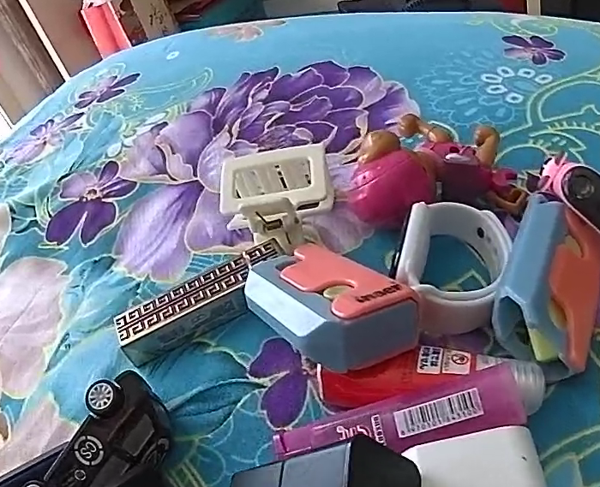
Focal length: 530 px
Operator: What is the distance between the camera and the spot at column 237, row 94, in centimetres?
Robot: The camera is 37.7 cm from the spot at column 237, row 94.
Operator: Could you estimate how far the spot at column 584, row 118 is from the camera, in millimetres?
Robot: Estimated at 268 mm.
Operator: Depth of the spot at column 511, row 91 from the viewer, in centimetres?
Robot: Roughly 29.7 cm.
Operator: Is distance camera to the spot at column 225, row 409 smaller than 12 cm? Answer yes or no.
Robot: No
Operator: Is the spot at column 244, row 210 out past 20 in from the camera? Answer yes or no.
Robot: No
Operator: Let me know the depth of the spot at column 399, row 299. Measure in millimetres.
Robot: 161 mm or so.
